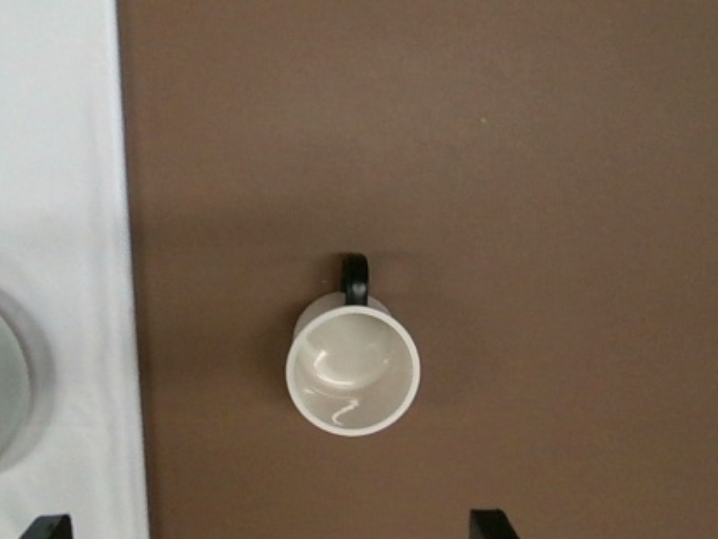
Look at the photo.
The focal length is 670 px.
Printing this photo line by line beginning at the top, would the cup start printing earlier than the black handle?
No.
Do you agree or disagree: the gripper isn't to the left of the cup in the wrist camera image.
Disagree.
Would nudging the black handle a little to the right in the camera's view make the gap between the black handle and the gripper smaller or larger?
Larger.
Ranking the objects by how close they appear to the image's bottom edge, closest first, does the cup rank above the black handle?
Yes.
